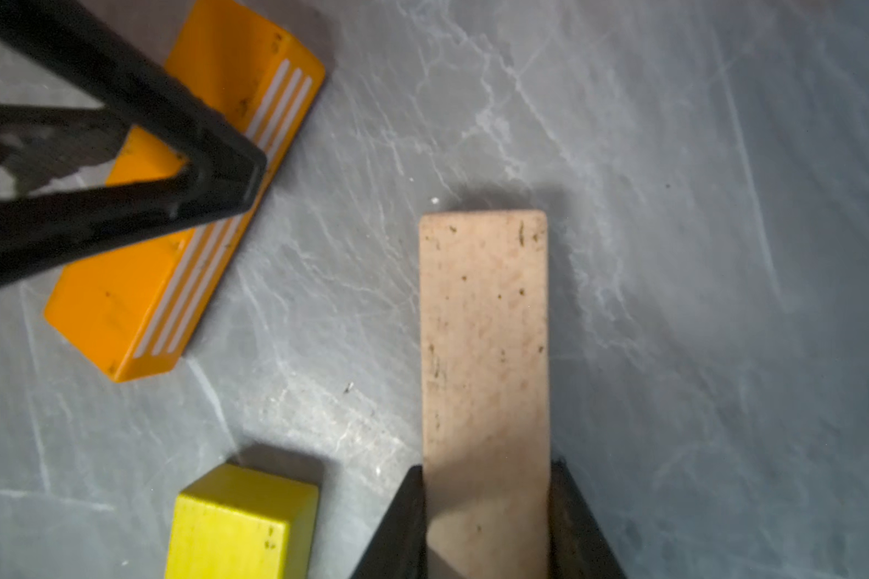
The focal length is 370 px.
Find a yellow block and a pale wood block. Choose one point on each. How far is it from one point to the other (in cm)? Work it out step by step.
Yellow block: pixel (243, 519), depth: about 8.8 cm
Pale wood block: pixel (485, 325), depth: about 8.2 cm
Offset in the image plane: about 7.3 cm
Depth offset = 8.8 - 8.2 = 0.6 cm
Total distance = sqrt(offset in the image plane^2 + depth offset^2) = sqrt(7.3^2 + 0.6^2) = 7.3 cm
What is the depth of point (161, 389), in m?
0.104
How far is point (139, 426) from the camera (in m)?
0.105
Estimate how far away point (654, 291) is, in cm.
9.5
